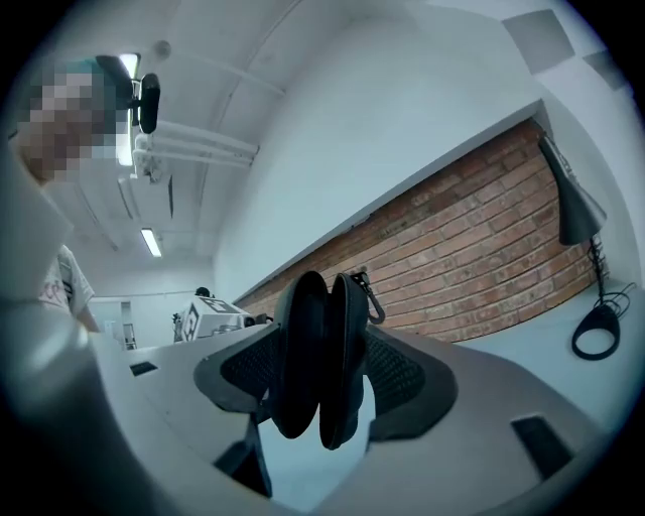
- What's the 3D distance pixel x=227, y=252 to pixel x=230, y=137? [metres] Leave out the unit.
= 1.73
- Depth of pixel x=257, y=163 from the viewer? [metres] Leave out the unit.
= 1.53
- Which is nearer in depth, pixel x=404, y=378 or pixel x=269, y=234?
= pixel x=404, y=378
- From this vantage point, how far off is pixel x=227, y=252? [metres] Leave out the unit.
= 2.33
